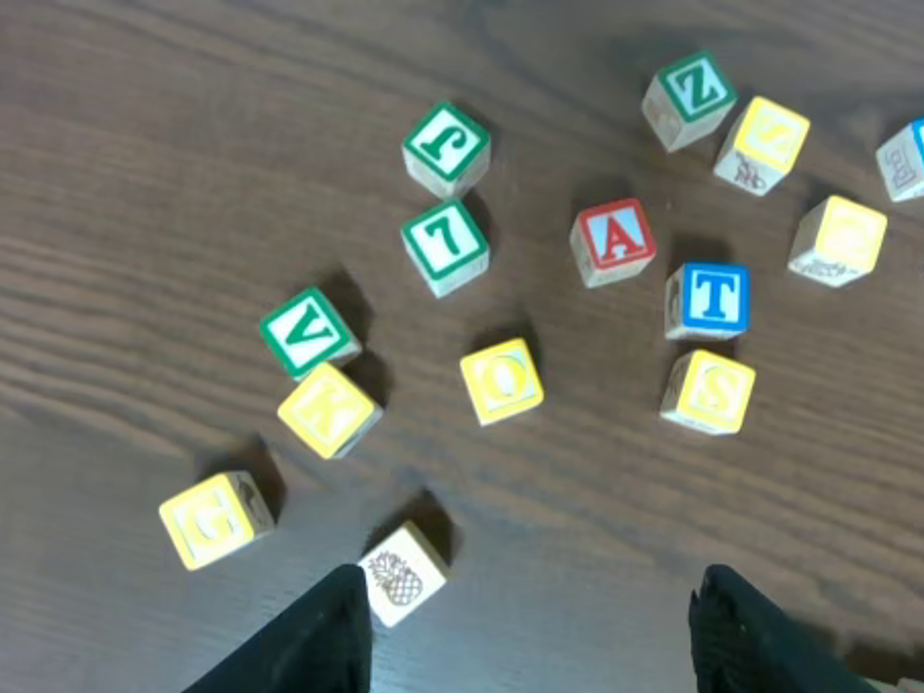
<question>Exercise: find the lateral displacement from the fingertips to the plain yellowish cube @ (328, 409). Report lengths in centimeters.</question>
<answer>8.3 to the left</answer>
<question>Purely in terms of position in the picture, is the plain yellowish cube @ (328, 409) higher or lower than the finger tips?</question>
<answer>higher</answer>
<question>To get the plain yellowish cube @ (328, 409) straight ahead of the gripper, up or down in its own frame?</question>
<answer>down</answer>
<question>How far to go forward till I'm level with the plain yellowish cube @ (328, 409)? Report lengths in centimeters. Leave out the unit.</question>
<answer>17.3</answer>
